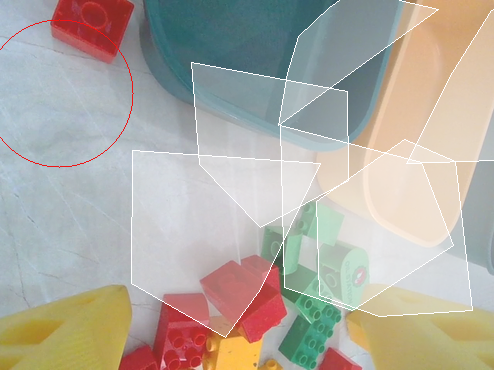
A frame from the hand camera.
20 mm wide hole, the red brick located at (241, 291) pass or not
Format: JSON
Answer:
{"estimate": false}
